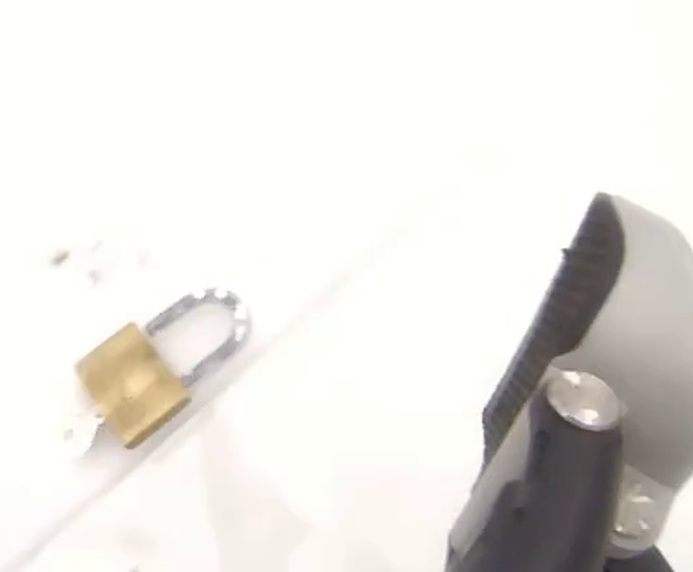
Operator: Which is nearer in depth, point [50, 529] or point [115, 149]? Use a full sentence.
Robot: In this photo, of point [50, 529] and point [115, 149], the one closer to the camera is point [50, 529].
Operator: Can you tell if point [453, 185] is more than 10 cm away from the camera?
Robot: yep
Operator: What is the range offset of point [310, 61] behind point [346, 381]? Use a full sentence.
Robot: The front-to-back separation from point [346, 381] back to point [310, 61] is 7.9 cm.
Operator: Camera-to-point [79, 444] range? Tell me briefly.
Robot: Point [79, 444] is at a depth of 27.6 cm.
